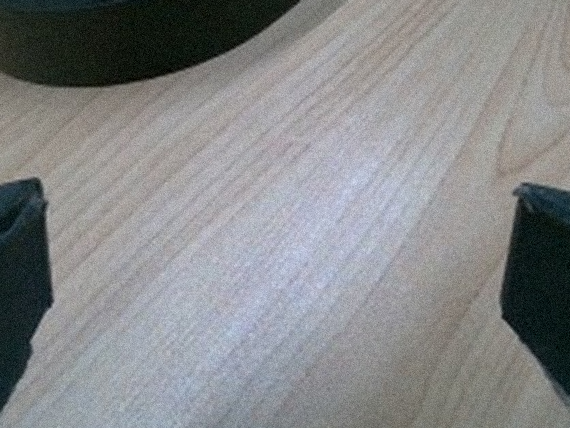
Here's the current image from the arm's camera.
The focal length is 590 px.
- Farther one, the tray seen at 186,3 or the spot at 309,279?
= tray seen at 186,3
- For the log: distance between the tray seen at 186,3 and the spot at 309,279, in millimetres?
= 97
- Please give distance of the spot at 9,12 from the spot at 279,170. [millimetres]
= 101
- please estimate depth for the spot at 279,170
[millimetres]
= 166
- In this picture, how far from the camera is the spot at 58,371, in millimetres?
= 134
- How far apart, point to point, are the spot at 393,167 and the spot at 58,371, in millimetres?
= 100
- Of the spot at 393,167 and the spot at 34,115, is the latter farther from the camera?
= yes
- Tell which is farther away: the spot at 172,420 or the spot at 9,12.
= spot at 9,12
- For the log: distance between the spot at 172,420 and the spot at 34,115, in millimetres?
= 117
